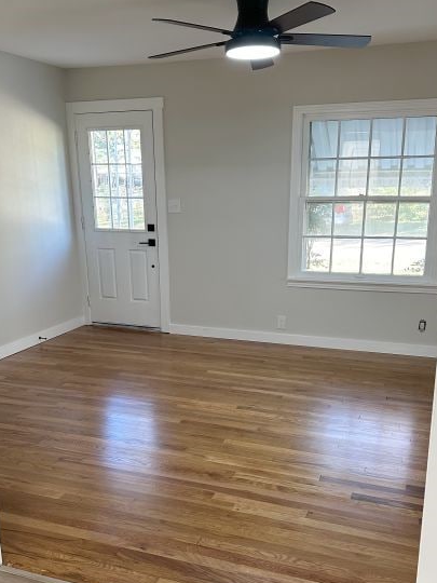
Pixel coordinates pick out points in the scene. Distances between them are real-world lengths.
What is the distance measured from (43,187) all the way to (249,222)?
206cm

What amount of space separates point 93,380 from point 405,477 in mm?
2502

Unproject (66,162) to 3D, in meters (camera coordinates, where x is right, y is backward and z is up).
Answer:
(-1.58, -5.62, 1.33)

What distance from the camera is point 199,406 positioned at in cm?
368

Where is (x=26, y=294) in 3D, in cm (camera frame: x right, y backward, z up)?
(-185, -509, -3)

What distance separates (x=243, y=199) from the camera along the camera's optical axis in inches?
200

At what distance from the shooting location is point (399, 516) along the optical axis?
2.40m

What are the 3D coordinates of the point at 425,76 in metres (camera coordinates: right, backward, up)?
(1.69, -4.44, 1.74)

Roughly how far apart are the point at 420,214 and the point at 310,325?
1.39m

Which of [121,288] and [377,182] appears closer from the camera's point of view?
[377,182]

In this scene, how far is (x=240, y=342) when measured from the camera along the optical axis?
5.22m

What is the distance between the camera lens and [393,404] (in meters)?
3.71

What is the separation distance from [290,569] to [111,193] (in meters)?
4.39

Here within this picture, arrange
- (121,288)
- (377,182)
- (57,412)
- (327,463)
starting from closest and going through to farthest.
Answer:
(327,463), (57,412), (377,182), (121,288)

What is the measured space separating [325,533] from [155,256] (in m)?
3.74

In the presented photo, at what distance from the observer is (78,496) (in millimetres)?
2582

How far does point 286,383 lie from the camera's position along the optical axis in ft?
13.5

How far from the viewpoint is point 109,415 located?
354 cm

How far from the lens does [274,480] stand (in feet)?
8.86

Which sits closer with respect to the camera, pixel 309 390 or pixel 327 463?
pixel 327 463

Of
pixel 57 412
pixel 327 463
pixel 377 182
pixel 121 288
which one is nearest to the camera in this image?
pixel 327 463

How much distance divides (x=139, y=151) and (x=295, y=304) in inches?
85.8
